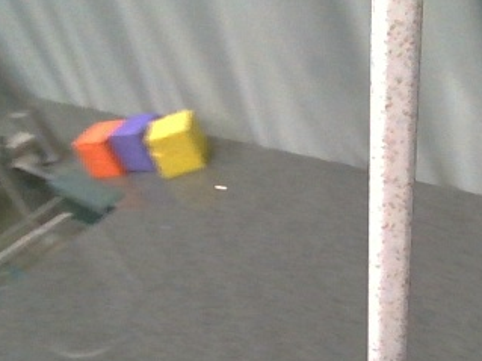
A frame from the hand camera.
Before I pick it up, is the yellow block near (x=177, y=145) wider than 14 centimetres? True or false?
False.
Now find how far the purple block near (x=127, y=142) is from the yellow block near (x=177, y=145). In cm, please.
Around 7.5 centimetres.
